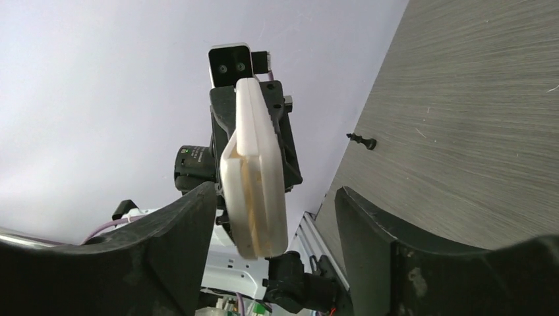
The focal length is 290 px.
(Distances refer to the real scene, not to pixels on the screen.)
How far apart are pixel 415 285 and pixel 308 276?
0.50m

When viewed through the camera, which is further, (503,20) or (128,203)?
(128,203)

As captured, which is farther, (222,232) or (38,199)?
(38,199)

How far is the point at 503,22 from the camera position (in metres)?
0.39

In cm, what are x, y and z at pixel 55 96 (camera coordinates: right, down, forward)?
(-55.3, -15.4, 69.2)

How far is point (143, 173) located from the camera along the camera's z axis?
76.0cm

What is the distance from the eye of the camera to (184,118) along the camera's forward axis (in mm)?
741

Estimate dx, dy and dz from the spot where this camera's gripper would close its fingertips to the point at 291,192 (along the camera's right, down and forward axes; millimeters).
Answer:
(34, 81, 687)

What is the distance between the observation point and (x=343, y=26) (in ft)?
2.43

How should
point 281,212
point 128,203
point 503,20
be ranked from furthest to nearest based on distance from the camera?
1. point 128,203
2. point 503,20
3. point 281,212

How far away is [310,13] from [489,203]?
1.988 feet

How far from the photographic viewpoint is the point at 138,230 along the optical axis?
85 mm

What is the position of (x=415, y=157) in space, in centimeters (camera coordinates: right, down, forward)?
(22.0, -0.2, 46.5)

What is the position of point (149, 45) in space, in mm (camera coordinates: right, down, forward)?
(-320, -278, 690)

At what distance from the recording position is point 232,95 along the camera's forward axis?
0.833ft

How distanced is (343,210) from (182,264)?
72mm

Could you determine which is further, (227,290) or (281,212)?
(227,290)

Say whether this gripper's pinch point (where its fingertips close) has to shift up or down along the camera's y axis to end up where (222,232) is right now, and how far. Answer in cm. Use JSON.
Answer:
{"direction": "down", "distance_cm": 8.0}

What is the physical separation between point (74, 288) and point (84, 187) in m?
0.85

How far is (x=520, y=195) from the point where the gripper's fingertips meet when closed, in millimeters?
287

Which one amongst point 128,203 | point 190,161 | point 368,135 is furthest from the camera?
point 368,135

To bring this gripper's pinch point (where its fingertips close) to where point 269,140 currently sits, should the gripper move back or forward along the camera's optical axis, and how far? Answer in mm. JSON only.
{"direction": "back", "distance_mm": 35}

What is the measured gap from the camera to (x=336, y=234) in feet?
2.07

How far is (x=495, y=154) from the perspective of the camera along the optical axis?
0.33 m

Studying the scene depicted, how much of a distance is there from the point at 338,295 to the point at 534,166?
37.8 centimetres

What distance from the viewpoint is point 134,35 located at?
0.68m

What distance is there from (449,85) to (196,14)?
0.58 meters
